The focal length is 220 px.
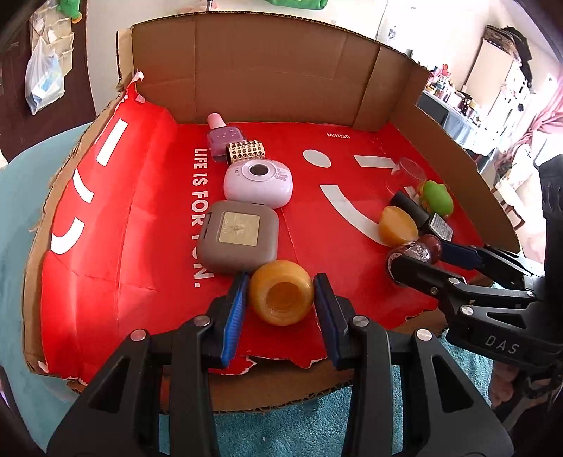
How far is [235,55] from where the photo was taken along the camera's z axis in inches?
6.82

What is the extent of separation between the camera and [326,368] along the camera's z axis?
81mm

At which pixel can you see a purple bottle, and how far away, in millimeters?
(222, 137), 184 millimeters

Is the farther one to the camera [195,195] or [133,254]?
[195,195]

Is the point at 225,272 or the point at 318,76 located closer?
the point at 225,272

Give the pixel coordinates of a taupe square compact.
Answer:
(239, 236)

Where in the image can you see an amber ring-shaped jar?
(282, 299)

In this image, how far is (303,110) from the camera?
249mm

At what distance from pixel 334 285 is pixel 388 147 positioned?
0.240 m

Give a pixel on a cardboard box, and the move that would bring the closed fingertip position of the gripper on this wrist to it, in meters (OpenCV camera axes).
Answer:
(282, 81), offset (0.003, -0.200, 0.081)

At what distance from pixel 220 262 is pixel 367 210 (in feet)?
0.452

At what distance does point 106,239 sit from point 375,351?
0.491ft

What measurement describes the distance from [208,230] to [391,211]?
0.144m

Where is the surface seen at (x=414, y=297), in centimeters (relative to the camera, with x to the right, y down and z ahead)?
(10.6, 5.8, 14.0)

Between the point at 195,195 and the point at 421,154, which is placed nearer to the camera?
the point at 195,195

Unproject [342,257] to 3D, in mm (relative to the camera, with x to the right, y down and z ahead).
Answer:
(46, 24, 152)

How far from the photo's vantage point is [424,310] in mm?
128

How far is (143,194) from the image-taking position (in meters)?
0.137

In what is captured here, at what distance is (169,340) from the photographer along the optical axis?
0.068 m

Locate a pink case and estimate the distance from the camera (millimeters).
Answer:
(259,185), 147 millimeters

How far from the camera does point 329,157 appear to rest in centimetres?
22.9

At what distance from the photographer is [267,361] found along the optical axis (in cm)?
8.9
